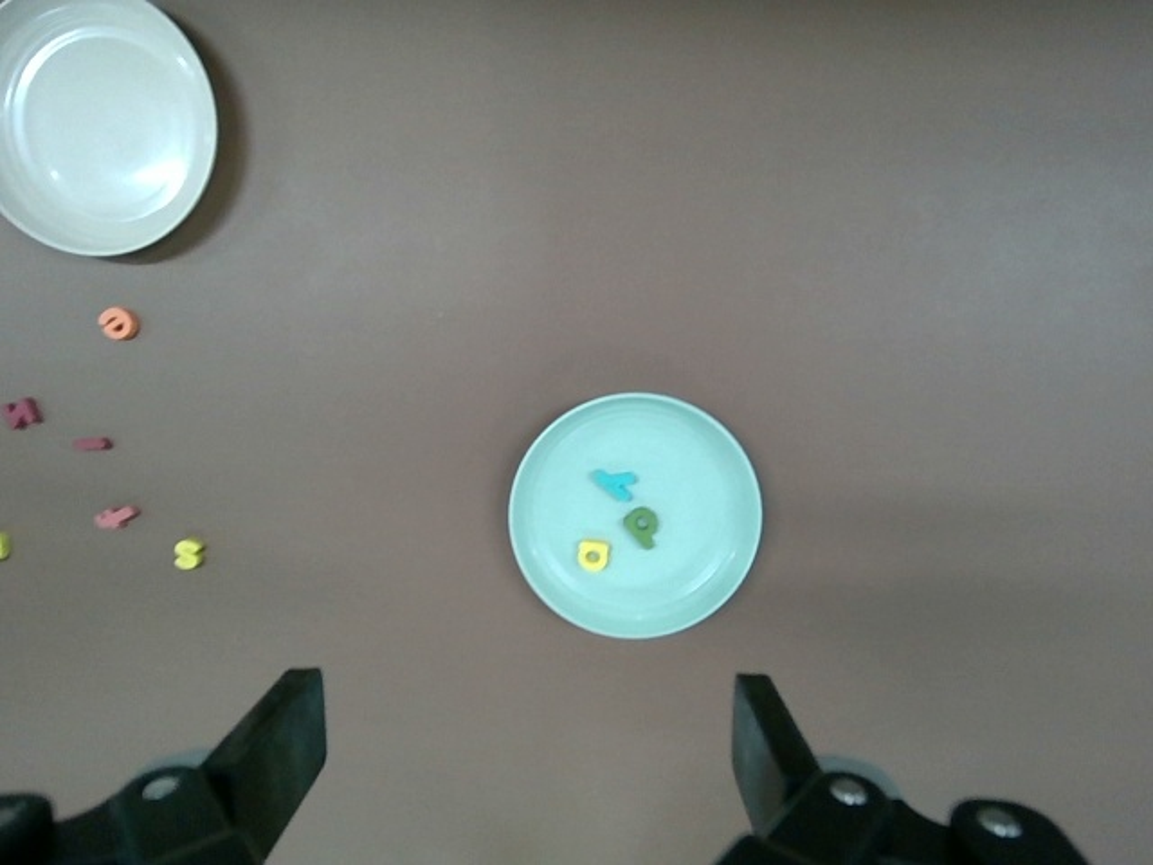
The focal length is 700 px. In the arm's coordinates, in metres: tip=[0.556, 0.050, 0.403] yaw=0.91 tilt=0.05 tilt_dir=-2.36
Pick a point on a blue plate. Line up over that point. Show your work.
Blue plate: pixel (626, 458)
Spot straight below the gripper: (589, 454)
Gap right in the picture: about 0.029 m
Gap up in the picture: about -0.003 m
Picture right, in the arm's axes = (cos(yaw), sin(yaw)) = (cos(0.91), sin(0.91)) = (0.614, 0.790)
Picture up, in the arm's axes = (-sin(yaw), cos(yaw)) = (-0.790, 0.614)
Move = gap right * picture right + gap up * picture up = 0.029 * (0.614, 0.790) + (-0.003) * (-0.790, 0.614) = (0.020, 0.021) m
New position = tip + move = (0.556, 0.050) + (0.020, 0.021) = (0.576, 0.071) m
Length of the move = sqrt(0.020^2 + 0.021^2) = 0.029 m
Lined up before moving (within 0.02 m)? 0.029 >= 0.02, so no
